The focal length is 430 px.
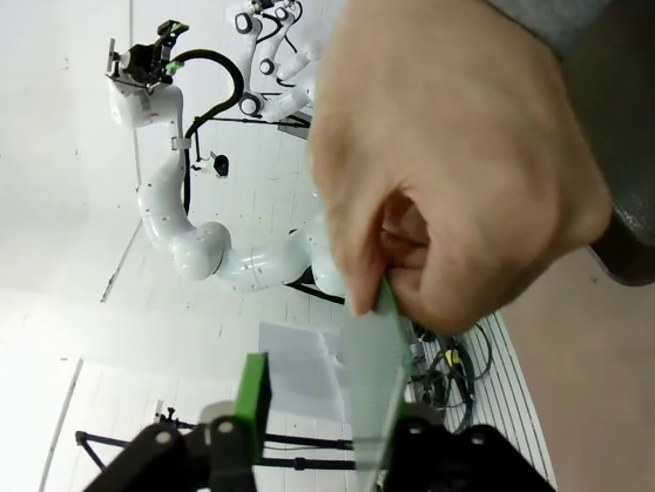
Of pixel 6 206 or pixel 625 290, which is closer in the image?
pixel 625 290

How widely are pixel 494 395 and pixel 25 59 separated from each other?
12.179 feet

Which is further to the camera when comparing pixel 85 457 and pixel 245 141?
pixel 245 141

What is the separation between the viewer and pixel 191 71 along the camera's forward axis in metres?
2.811

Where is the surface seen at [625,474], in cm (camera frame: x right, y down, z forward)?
(30.6, 22.8, 30.3)

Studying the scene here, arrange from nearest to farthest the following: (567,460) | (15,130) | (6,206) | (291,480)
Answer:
(567,460) → (291,480) → (15,130) → (6,206)

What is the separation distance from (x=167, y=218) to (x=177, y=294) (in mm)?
2395

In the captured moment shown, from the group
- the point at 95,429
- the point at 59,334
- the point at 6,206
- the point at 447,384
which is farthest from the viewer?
the point at 6,206

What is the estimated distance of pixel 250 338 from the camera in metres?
3.045

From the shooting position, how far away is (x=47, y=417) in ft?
7.068

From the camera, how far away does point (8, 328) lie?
2502 mm

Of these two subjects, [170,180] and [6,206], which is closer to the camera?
[170,180]

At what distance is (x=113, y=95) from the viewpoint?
0.788 m

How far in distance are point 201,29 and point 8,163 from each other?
2.207 metres

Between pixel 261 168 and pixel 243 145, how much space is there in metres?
0.253

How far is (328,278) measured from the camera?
3.015 feet

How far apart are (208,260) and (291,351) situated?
58.5 centimetres

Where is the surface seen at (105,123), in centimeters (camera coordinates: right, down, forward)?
(-179.6, -100.7, 298.9)

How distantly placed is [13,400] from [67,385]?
0.432 meters

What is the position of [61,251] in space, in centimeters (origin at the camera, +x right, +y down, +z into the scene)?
(-230.9, 3.6, 315.2)

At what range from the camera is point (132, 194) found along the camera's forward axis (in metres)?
3.452

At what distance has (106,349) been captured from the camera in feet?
8.734

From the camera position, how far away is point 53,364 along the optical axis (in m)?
2.438
